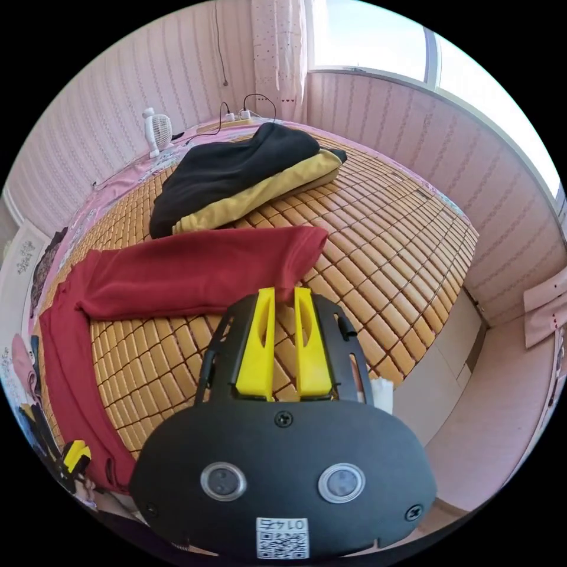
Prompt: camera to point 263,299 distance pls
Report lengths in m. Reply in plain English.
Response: The camera sees point 263,299 at a depth of 0.105 m.

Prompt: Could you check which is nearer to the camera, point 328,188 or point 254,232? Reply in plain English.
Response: Of point 254,232 and point 328,188, the one nearer the lens is point 254,232.

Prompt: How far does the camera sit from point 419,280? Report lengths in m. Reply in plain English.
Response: By my estimate, point 419,280 is 0.180 m from the camera.

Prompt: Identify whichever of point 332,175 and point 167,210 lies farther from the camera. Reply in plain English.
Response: Of point 332,175 and point 167,210, the one farther from the camera is point 332,175.

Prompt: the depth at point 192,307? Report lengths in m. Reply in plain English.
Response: The camera's distance to point 192,307 comes out to 0.176 m.

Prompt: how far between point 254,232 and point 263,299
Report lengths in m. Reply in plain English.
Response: The direct distance between point 254,232 and point 263,299 works out to 0.122 m.

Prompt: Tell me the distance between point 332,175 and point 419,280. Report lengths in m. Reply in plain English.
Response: The segment joining point 332,175 and point 419,280 has a length of 0.236 m.

